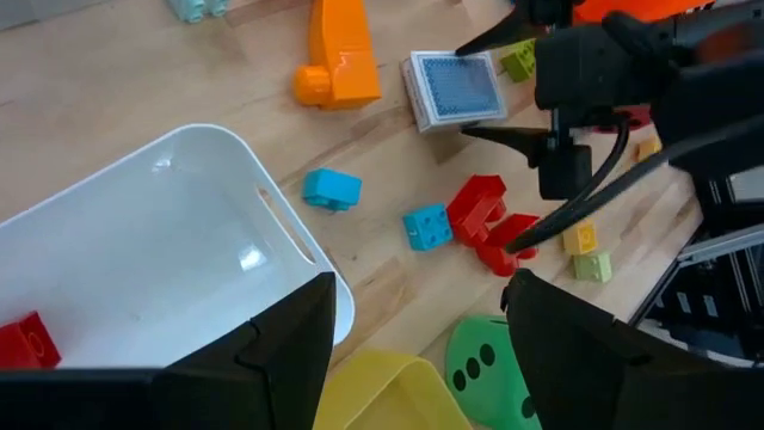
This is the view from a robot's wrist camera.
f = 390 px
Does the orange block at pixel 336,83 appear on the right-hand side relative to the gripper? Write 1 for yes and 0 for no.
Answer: 0
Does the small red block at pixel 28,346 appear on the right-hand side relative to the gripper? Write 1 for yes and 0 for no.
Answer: 0
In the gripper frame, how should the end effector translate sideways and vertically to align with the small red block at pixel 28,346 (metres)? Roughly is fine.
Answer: Move 0.19 m left and 0.07 m down.
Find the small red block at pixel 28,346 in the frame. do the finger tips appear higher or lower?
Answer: The finger tips are higher in the frame.
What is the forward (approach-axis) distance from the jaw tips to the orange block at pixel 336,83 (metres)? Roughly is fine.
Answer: 0.19 m.
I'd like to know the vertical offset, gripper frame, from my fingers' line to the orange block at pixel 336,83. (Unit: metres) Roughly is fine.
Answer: 0.05 m up.
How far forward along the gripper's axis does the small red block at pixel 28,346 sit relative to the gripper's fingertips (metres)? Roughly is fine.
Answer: Looks like 0.06 m.
